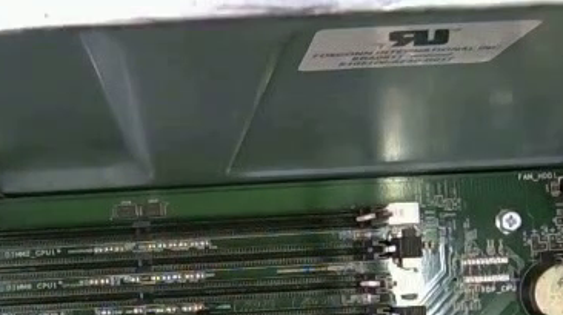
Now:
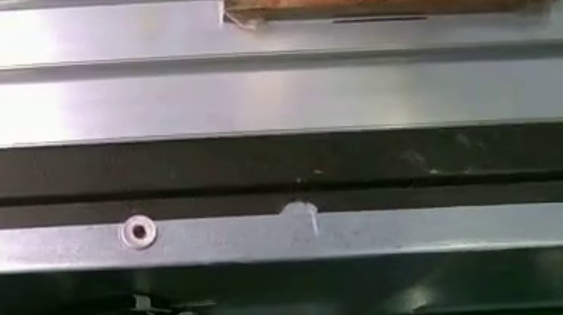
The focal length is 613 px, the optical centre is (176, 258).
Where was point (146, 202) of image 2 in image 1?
moved
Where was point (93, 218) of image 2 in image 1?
moved
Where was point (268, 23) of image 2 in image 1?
out of view
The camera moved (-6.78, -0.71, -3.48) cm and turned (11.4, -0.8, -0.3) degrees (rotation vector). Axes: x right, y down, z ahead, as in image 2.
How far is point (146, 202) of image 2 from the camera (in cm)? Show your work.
Same point in image 1: it moved, so can't triangulate
Depth ≈ 8.9 cm
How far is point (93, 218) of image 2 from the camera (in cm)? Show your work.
Same point in image 1: it moved, so can't triangulate
Depth ≈ 8.8 cm
